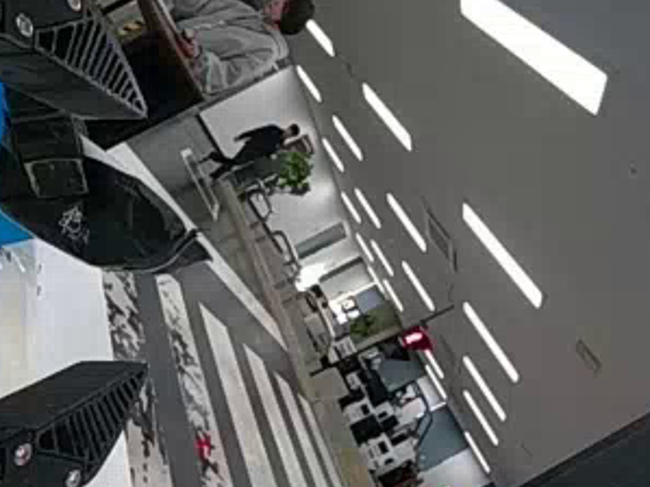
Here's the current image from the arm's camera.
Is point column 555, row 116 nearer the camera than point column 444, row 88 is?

Yes.

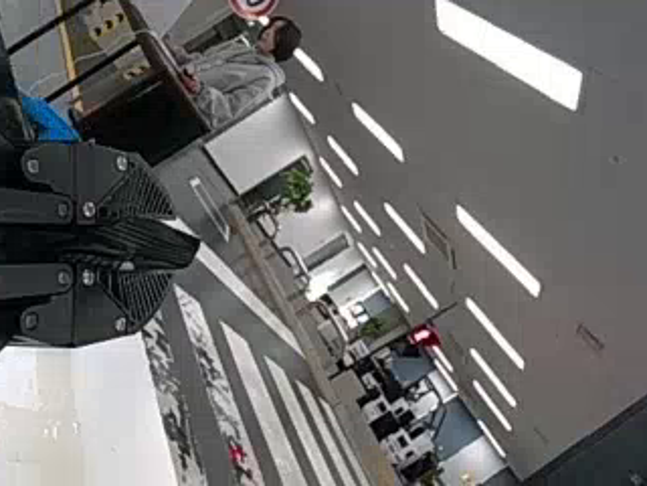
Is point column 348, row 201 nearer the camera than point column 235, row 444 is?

No.

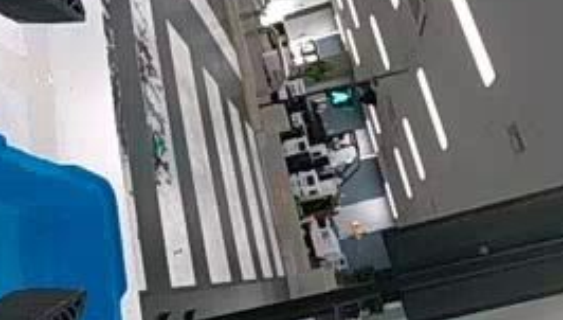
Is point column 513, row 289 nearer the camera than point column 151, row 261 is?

Yes.

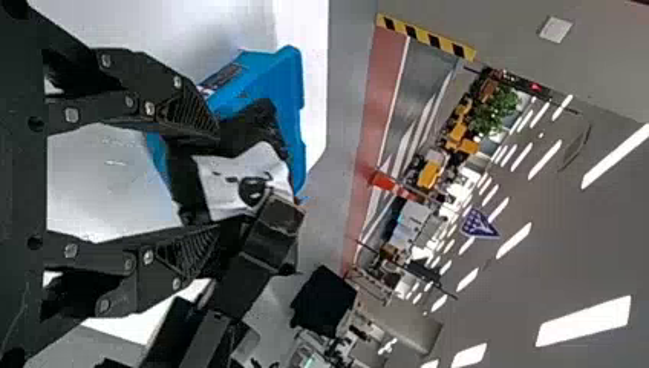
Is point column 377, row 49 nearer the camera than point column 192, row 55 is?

No.

